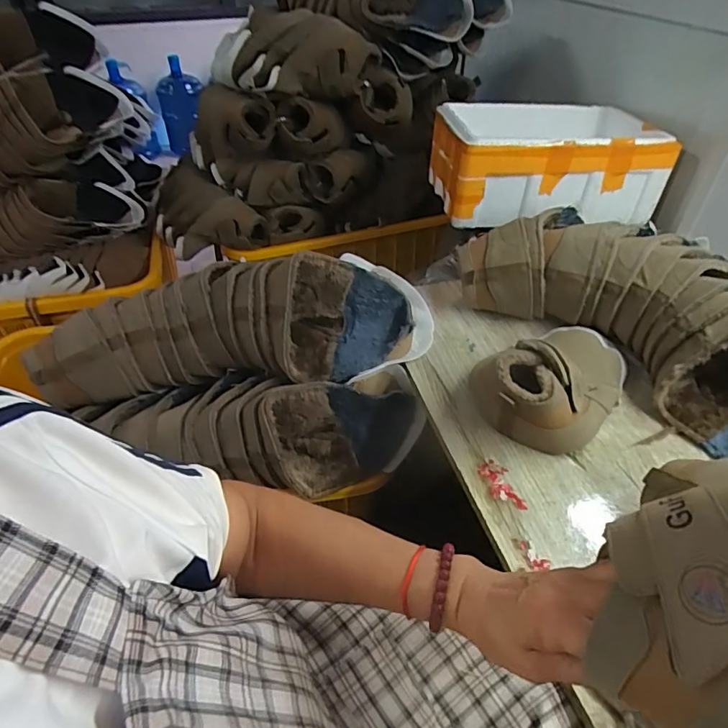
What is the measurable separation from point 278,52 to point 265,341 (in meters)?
0.78

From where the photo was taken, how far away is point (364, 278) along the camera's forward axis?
0.72 meters

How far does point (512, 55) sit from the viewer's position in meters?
1.28

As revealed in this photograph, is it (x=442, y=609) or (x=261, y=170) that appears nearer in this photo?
(x=442, y=609)

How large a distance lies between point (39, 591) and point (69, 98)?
142.9 cm

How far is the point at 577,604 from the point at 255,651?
0.19 metres

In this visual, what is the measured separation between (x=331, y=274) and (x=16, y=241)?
36.40 inches

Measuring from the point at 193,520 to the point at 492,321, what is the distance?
0.63 m

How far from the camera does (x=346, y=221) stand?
1.41m

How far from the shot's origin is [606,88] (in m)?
1.16

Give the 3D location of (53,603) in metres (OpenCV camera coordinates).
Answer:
(-0.117, 0.091, 0.185)

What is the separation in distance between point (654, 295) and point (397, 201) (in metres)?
0.93

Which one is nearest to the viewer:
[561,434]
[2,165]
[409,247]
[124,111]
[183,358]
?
[561,434]

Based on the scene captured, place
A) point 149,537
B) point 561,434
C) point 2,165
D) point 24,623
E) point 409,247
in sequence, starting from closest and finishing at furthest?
point 24,623 → point 149,537 → point 561,434 → point 2,165 → point 409,247

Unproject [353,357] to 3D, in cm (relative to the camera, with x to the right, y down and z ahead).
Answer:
(-1.6, -0.9, 73.0)

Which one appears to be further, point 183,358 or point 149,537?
point 183,358

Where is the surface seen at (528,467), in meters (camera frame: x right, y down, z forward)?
(0.200, 0.127, 0.596)

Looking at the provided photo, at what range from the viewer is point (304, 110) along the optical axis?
1144mm

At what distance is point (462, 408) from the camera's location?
0.66 m

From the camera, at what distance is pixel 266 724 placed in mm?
247

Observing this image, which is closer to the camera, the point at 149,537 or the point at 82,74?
the point at 149,537

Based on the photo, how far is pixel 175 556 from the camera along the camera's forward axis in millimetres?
268

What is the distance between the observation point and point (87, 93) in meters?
1.22
